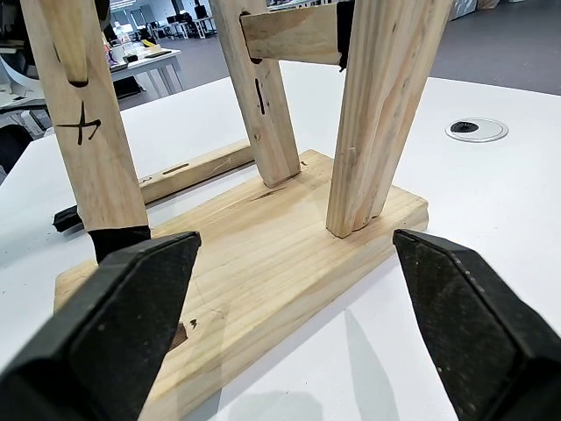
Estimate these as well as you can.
Which one is deeper in the image, pixel (157,180) or pixel (378,19)?
pixel (157,180)
More than 70 mm between the camera and pixel (348,207)?
yep
how far away is pixel (348,207) from pixel (378,19)
about 90 mm
Estimate depth: pixel (257,343).
about 144 mm
